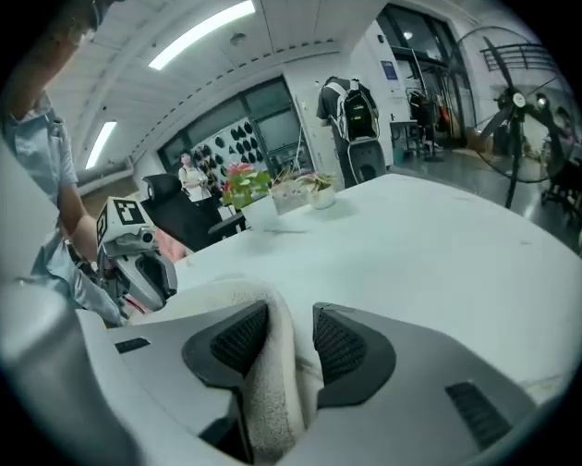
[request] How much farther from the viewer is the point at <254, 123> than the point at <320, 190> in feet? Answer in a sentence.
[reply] I'd say 7.2 ft.
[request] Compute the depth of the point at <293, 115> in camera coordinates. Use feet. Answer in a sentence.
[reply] The camera is 7.8 ft from the point at <293, 115>.
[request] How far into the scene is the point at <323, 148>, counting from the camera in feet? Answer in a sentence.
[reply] Its depth is about 6.9 ft.
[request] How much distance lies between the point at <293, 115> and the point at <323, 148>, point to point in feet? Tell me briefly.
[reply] Approximately 3.8 ft.
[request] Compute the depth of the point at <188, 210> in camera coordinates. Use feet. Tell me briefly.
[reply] Roughly 2.7 ft from the viewpoint.
